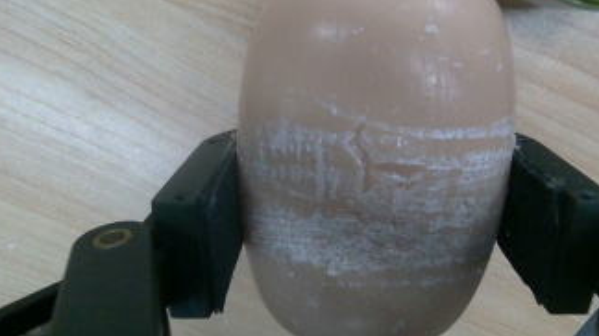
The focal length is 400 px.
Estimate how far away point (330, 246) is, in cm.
7.5
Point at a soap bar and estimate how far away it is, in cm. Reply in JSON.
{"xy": [378, 108], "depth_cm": 6.7}
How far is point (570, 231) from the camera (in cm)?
6.9
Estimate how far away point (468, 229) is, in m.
0.077
